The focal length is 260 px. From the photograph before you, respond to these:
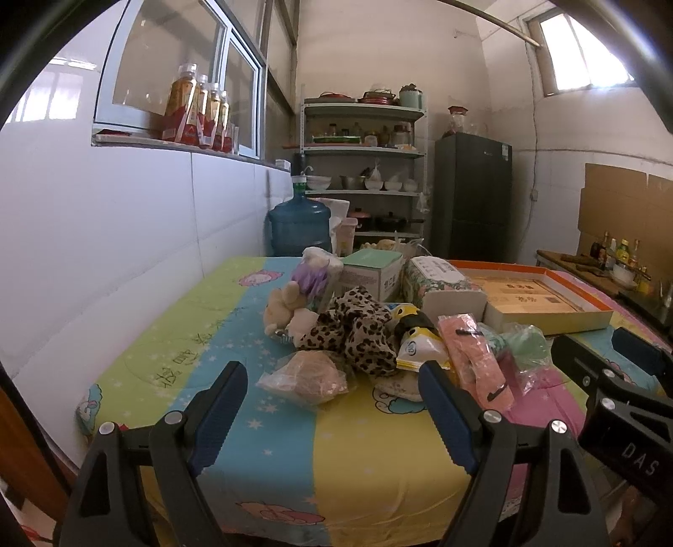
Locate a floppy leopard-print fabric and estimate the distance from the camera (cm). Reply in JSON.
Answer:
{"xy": [357, 333], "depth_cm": 20.7}

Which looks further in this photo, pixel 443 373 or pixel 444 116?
pixel 444 116

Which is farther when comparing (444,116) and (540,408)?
(444,116)

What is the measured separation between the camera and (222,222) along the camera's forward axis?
0.59 meters

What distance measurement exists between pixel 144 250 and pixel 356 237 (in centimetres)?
189.9

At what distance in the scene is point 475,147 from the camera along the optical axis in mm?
1535

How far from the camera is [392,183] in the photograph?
190.0 centimetres

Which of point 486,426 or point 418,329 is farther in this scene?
point 418,329

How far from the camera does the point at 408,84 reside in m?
1.78

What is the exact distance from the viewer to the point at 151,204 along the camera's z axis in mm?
305

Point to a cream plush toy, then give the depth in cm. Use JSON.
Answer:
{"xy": [286, 306], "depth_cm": 27.3}

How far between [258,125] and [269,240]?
0.61m

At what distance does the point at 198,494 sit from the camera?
0.04m

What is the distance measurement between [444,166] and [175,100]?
2062 mm

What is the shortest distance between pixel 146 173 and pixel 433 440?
18.54 inches

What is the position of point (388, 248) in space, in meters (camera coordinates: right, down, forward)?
(0.282, -0.240, 1.322)

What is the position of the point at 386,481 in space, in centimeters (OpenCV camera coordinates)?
(3.3, 11.9, 13.1)

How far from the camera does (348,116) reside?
1.90m

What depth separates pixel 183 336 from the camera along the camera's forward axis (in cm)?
28.3
